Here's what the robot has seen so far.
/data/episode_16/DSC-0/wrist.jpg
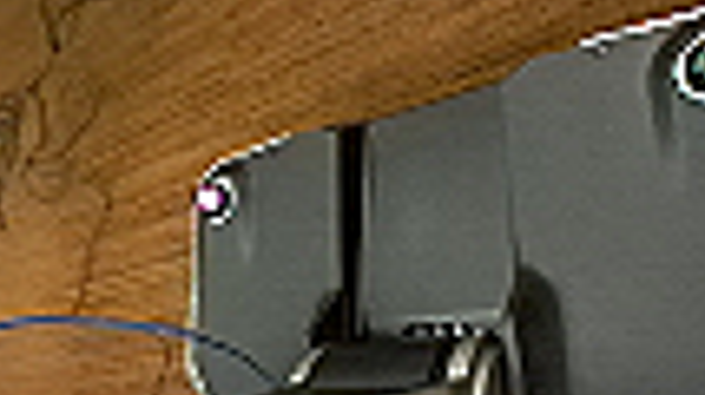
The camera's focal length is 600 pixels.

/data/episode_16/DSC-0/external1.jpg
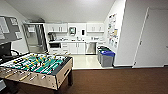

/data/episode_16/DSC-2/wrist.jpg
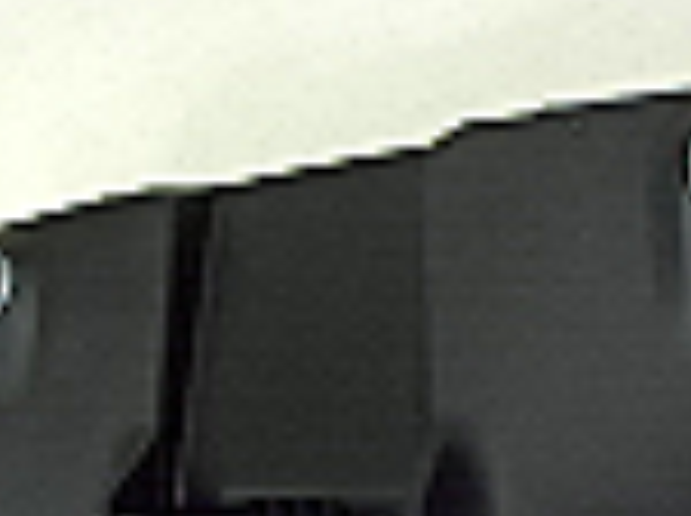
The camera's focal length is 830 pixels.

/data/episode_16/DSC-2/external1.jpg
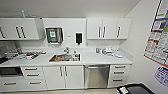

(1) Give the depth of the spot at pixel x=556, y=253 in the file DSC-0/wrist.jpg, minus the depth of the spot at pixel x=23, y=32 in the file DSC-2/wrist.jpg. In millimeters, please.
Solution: -620
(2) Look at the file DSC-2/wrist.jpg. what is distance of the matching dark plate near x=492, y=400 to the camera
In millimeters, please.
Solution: 460
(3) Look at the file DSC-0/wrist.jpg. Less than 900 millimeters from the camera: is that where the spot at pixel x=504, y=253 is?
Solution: Yes
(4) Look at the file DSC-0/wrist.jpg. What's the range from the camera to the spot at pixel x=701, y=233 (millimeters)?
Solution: 413
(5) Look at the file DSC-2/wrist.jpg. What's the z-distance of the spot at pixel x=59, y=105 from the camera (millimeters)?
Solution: 1040
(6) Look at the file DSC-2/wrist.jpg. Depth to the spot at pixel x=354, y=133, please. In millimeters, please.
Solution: 867
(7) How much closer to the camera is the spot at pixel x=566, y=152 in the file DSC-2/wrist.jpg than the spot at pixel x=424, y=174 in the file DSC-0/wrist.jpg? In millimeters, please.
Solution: 137
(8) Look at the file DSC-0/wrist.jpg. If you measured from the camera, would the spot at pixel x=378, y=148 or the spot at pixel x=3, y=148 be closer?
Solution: spot at pixel x=378, y=148
